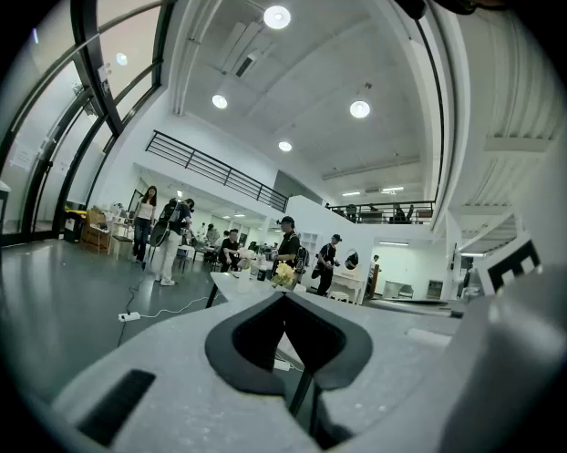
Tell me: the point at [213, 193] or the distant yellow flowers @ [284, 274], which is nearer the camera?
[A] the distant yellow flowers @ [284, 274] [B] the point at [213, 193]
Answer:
A
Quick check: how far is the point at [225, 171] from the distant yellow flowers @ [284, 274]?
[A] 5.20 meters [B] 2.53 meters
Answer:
A
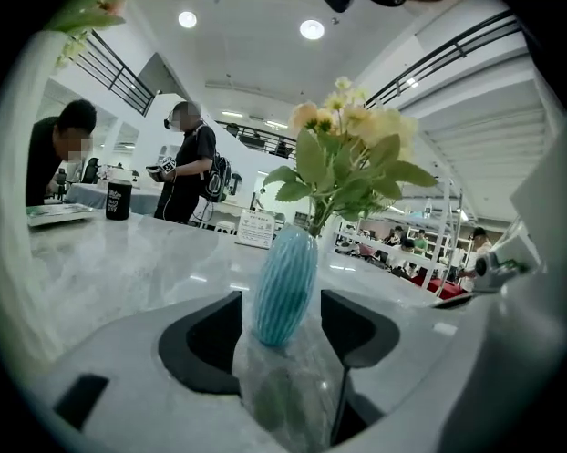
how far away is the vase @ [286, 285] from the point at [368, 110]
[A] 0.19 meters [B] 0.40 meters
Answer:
A
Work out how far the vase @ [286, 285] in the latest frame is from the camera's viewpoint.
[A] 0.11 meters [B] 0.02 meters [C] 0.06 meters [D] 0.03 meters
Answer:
A
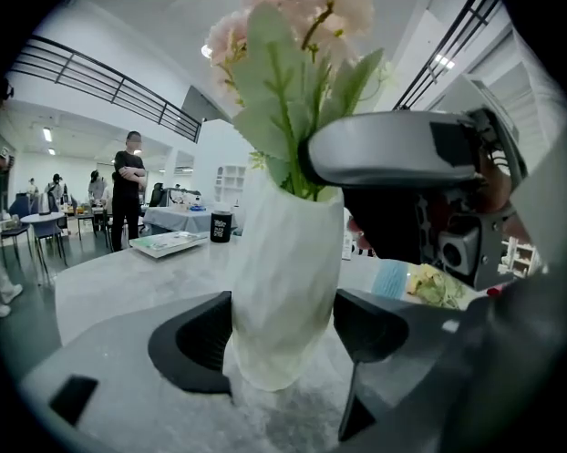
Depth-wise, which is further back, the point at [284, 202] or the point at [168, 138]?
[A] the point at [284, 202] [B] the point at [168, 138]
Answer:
B
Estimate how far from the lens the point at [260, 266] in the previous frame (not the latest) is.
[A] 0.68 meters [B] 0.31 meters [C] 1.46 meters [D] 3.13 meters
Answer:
B
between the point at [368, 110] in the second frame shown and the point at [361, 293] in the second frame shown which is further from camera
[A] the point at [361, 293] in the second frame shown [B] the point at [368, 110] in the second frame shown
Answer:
A
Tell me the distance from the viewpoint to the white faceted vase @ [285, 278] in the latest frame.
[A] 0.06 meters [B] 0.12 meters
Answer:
A
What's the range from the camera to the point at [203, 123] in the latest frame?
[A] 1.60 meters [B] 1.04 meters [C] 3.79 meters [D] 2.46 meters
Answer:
C
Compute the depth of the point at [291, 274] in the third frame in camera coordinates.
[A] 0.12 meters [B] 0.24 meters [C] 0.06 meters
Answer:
C
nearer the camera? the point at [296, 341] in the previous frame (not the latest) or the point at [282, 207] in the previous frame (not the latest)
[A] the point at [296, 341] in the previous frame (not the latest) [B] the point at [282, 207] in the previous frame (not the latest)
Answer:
A
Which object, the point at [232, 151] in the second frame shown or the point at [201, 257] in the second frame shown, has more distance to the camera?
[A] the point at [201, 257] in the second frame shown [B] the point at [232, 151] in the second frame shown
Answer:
B
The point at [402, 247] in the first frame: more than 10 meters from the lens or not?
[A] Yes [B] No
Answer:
B
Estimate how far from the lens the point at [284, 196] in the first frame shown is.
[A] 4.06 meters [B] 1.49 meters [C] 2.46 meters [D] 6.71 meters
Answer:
D
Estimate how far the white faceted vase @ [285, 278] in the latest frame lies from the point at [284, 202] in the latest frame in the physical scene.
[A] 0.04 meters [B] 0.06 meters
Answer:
A
